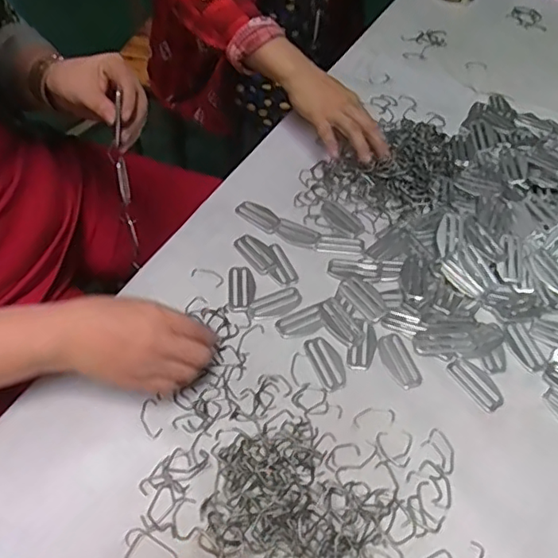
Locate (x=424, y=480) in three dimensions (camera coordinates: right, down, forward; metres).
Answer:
(0.126, 0.174, 0.497)

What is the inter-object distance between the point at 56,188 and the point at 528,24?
875 millimetres

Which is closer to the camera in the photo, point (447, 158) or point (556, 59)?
point (447, 158)

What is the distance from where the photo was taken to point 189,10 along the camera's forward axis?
2.462 ft

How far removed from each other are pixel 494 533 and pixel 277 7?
0.863 meters

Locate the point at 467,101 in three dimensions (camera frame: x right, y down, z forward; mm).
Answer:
(289, -272, 880)

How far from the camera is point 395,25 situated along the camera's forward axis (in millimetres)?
1004

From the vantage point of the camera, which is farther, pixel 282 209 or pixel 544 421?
pixel 282 209

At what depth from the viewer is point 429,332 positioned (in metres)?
0.587

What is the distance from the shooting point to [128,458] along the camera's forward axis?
0.494 meters

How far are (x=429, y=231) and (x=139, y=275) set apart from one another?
0.337m

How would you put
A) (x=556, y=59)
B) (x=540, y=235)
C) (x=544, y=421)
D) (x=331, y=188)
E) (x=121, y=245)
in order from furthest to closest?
(x=556, y=59) → (x=121, y=245) → (x=331, y=188) → (x=540, y=235) → (x=544, y=421)

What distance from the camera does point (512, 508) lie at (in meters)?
0.484

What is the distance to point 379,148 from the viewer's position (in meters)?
0.724

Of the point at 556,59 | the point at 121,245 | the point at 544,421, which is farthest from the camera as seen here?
the point at 556,59

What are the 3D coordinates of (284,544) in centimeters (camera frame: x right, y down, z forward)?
(0.5, 21.2, 45.7)

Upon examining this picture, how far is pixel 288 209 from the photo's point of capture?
2.287ft

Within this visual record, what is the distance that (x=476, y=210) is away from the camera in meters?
0.688

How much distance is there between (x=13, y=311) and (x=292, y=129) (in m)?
0.469

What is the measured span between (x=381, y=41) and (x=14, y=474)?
839mm

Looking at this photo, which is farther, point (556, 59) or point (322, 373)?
point (556, 59)

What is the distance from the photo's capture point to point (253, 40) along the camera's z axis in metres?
0.724

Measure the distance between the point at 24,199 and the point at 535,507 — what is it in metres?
0.602
